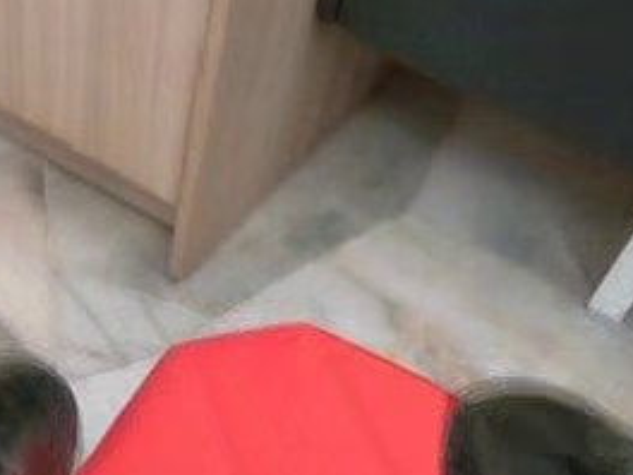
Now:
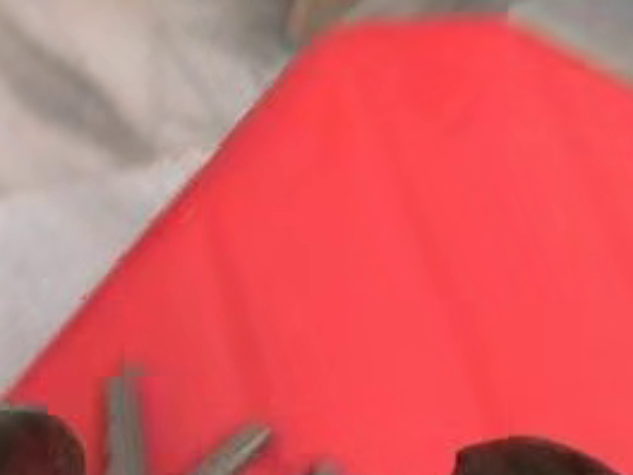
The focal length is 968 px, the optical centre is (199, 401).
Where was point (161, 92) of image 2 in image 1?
[60, 325]
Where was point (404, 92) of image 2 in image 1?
[235, 395]
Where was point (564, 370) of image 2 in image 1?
out of view
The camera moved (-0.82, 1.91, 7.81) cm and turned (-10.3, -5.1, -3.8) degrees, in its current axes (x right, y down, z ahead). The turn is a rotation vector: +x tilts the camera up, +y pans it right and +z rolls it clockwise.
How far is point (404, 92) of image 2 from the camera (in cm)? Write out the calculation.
In image 1: (235, 395)
Lens distortion: small
Without the rotation = (235, 395) rotated by (10.3, 5.1, 3.8) degrees = (330, 224)
Disparity in y = 224 - 92 = 132 px
Pixels from centre = 224 - 401 = -177 px
Depth = (focal length · move down - pixels from centre · move ahead) / disparity = (968 · 1.91 - (-177) · 7.81) / 132 = (1848.88 - (-1382.37)) / 132 = 3231.25 / 132 = 24.5 cm
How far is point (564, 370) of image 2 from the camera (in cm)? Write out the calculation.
In image 1: out of view, so can't triangulate
Depth by eye ≈ 21.1 cm
